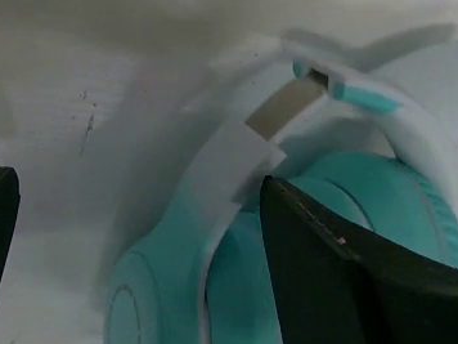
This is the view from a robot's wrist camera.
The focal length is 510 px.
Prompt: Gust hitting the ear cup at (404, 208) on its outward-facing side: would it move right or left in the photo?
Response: Left.

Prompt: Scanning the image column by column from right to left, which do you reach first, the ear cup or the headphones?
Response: The ear cup.

